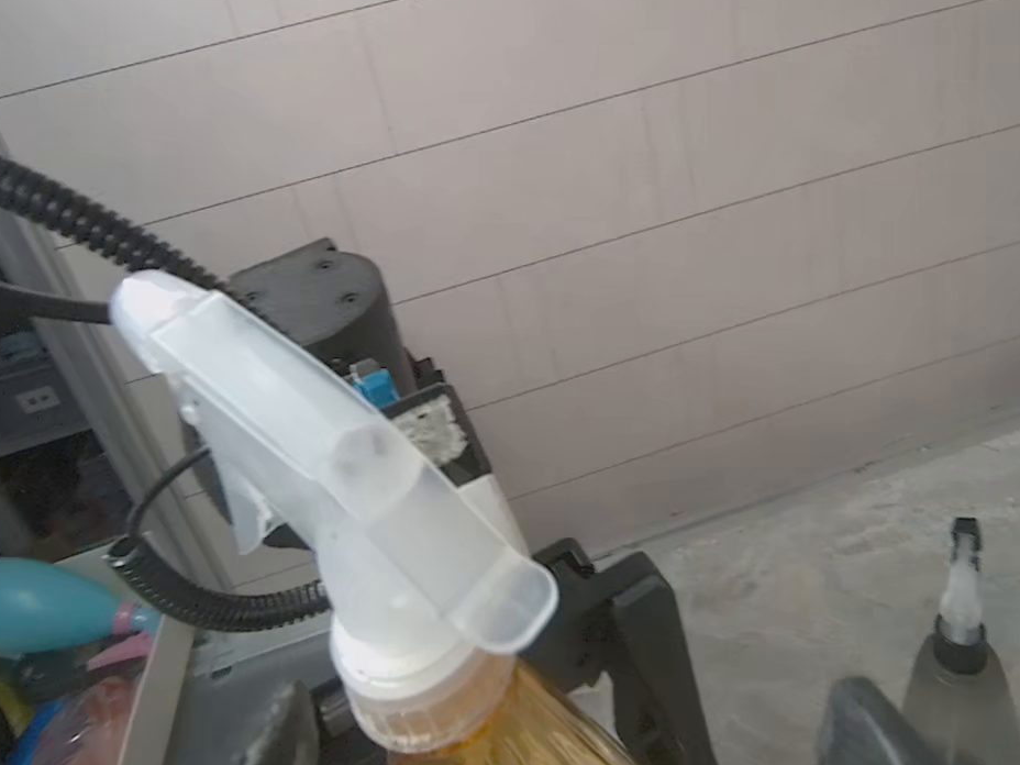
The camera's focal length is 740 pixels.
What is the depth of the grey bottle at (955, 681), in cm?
47.6
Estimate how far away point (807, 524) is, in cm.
77.5
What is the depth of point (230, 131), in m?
0.63
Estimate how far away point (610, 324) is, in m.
0.78
